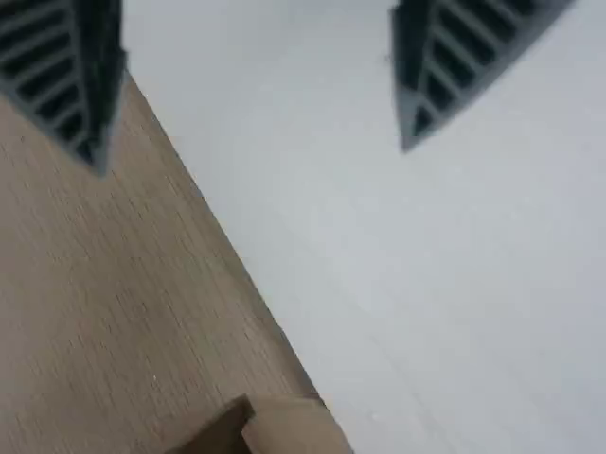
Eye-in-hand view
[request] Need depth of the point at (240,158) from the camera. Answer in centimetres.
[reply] approx. 27.2 centimetres
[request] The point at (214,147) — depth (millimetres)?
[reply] approx. 268 millimetres
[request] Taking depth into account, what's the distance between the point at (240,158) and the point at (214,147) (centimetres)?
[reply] approx. 1.7 centimetres
